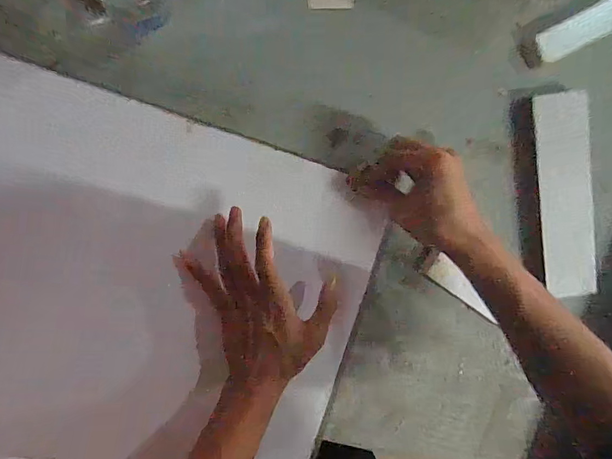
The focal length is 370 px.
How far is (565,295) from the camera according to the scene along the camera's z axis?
17.93 inches

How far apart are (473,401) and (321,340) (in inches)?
9.80

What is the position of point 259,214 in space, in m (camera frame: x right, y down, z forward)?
(-0.048, -0.016, 0.385)

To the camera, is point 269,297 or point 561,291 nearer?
point 269,297

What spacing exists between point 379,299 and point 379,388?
11.1cm

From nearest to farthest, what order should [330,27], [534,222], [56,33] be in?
[56,33], [330,27], [534,222]

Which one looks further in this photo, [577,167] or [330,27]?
[577,167]

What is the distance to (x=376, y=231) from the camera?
0.40m

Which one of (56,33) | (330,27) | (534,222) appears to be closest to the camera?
(56,33)

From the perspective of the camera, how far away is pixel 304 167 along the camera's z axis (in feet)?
1.26

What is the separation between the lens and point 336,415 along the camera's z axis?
0.44 m

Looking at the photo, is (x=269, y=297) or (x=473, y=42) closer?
(x=269, y=297)

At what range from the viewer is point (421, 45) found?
0.41m

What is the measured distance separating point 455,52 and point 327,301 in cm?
30.4

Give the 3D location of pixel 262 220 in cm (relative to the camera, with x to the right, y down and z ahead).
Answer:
(-3.9, -0.8, 32.7)

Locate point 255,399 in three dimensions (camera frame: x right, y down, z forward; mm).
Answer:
(-47, 156, 344)

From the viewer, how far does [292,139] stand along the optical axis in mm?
387

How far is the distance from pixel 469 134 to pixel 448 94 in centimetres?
5.2

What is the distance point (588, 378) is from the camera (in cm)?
29.7

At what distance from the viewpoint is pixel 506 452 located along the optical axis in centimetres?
48.4

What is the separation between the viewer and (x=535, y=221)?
0.44 m

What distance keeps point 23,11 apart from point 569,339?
51.8 centimetres

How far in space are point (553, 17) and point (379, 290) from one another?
1.151 feet
